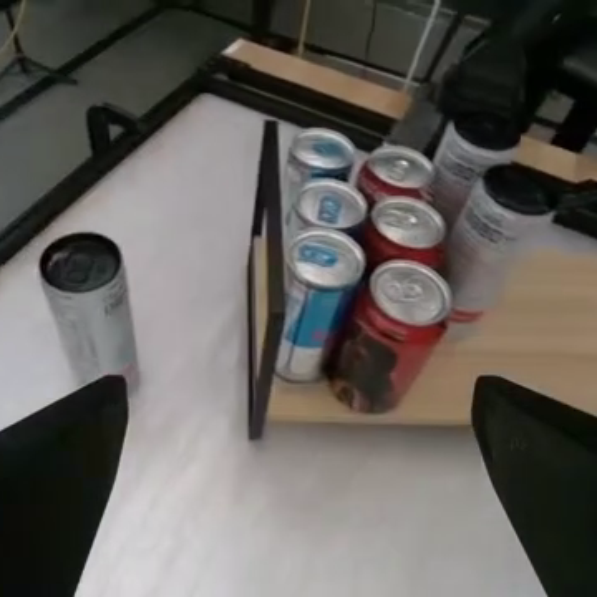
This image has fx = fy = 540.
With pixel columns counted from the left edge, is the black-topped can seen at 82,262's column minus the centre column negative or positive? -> Negative.
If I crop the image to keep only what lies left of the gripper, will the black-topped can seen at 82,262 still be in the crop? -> Yes.
